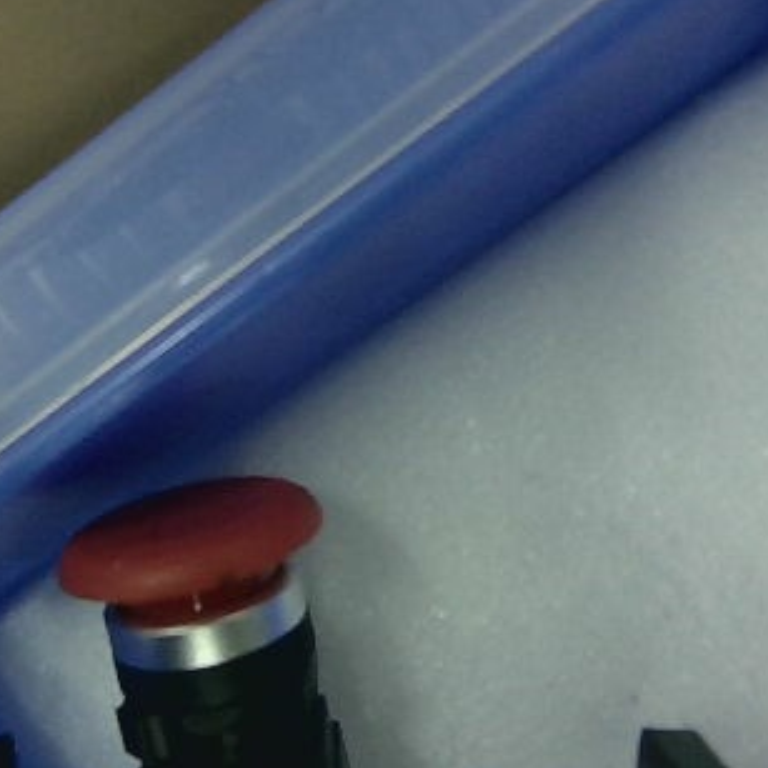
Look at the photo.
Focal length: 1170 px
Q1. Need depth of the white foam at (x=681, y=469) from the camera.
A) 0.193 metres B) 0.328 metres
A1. A

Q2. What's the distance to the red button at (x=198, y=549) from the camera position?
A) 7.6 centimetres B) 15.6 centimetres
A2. B

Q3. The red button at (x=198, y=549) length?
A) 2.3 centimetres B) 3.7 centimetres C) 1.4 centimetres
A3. B

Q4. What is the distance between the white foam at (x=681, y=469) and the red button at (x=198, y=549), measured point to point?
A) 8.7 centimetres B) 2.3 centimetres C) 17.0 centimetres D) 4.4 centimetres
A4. A

